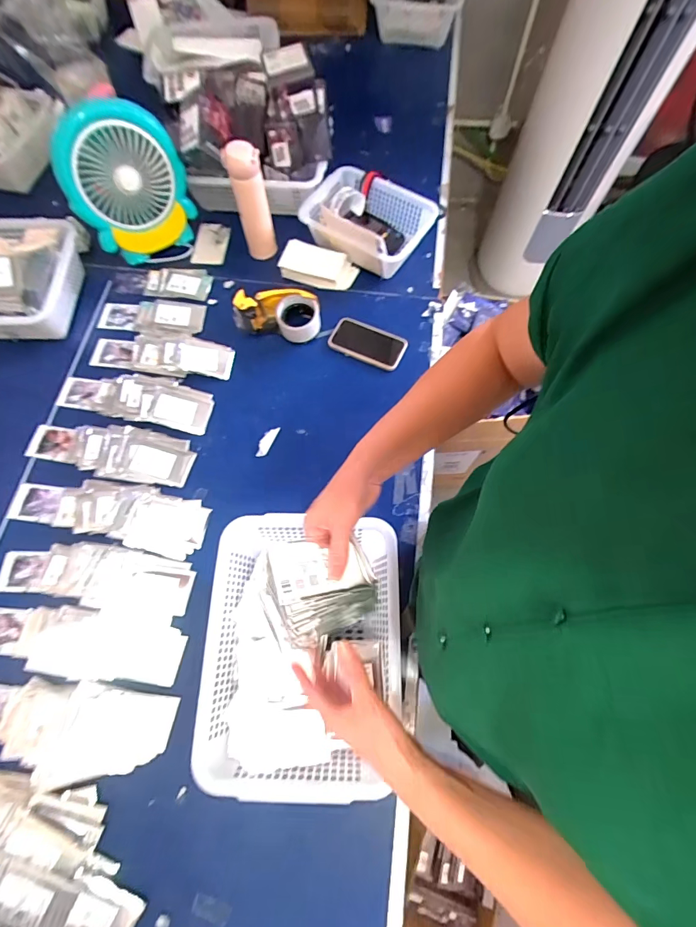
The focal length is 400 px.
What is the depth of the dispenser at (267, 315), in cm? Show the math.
Edge pixels: (233, 314), (319, 314)
Actual size across the view ≈ 17.8 cm
Size in pixels = 319 - 233 = 86 px
Depth = focal length · actual size / size in pixels = 400 · 17.8 / 86 = 82.8 cm
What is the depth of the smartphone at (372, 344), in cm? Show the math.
Edge pixels: (331, 331), (402, 358)
Actual size across the view ≈ 15.7 cm
Size in pixels = √((402 - 331)² + (358 - 331)²) = 76 px
Depth = focal length · actual size / size in pixels = 400 · 15.7 / 76 = 82.6 cm
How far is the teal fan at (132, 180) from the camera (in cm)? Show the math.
Edge pixels: (84, 100), (161, 261)
Actual size across the view ≈ 37.2 cm
Size in pixels = √((161 - 84)² + (261 - 100)²) = 178 px
Depth = focal length · actual size / size in pixels = 400 · 37.2 / 178 = 83.6 cm
